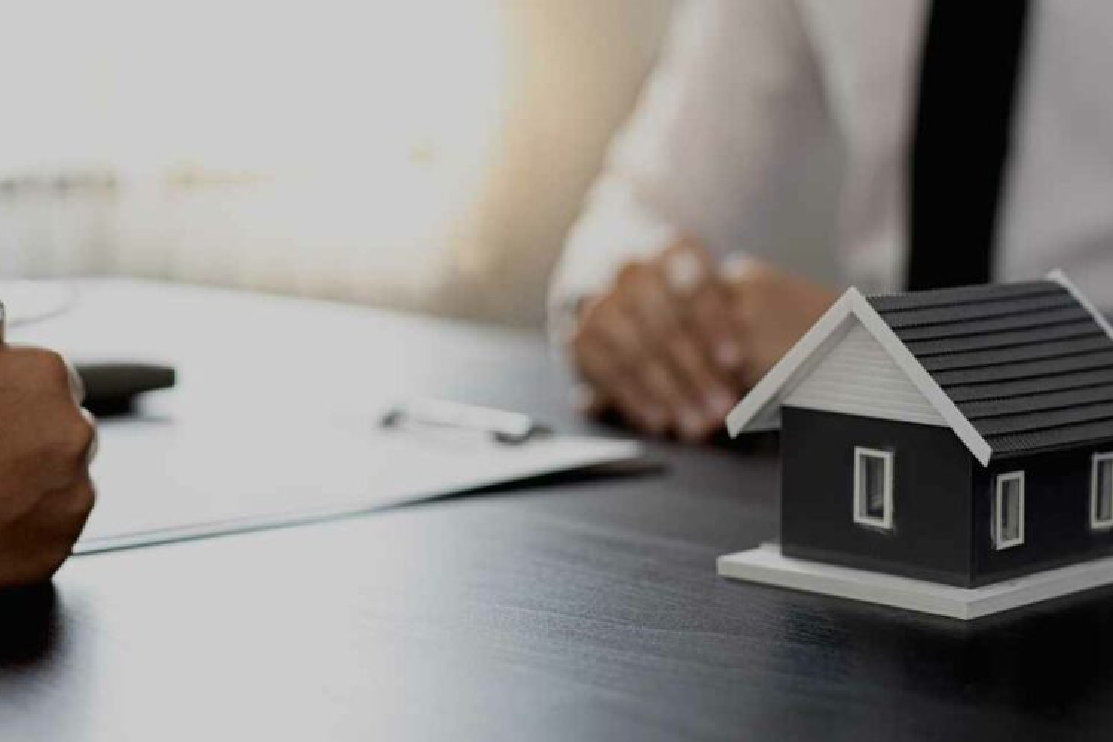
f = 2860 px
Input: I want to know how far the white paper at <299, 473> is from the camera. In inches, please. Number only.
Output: 41.5
